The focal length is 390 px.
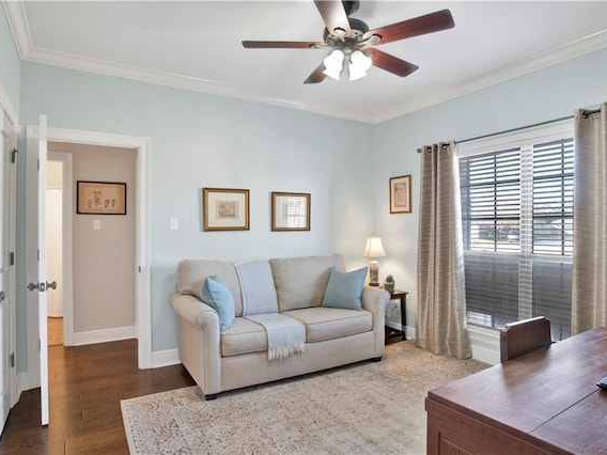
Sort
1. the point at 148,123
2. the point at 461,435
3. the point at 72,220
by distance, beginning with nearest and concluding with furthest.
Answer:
the point at 461,435
the point at 148,123
the point at 72,220

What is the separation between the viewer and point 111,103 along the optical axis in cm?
345

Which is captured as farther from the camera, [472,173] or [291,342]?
[472,173]

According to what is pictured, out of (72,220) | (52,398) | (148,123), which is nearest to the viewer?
(52,398)

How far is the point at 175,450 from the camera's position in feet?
7.38

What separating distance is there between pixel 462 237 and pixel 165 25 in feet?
10.2

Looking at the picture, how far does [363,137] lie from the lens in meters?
4.88

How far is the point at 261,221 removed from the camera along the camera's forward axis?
417 centimetres

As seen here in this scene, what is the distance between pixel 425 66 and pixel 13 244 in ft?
11.7

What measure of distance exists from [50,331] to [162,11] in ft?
13.6

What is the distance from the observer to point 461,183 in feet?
12.9

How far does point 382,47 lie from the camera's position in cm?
307

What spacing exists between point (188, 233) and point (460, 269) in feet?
8.60

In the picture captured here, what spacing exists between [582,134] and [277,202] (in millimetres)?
2756

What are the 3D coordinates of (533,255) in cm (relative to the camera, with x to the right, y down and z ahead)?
(196, 24, 329)

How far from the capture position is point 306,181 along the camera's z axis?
4.47 meters

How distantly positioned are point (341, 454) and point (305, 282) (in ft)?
6.11

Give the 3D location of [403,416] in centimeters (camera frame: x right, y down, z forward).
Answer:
(67, 126, 262)

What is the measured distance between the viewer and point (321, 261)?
13.5 feet

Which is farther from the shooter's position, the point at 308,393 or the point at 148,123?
the point at 148,123

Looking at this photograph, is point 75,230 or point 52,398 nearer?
point 52,398

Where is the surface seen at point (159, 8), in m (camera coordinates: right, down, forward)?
(-0.91, -1.39, 2.51)

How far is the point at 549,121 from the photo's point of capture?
3122 millimetres
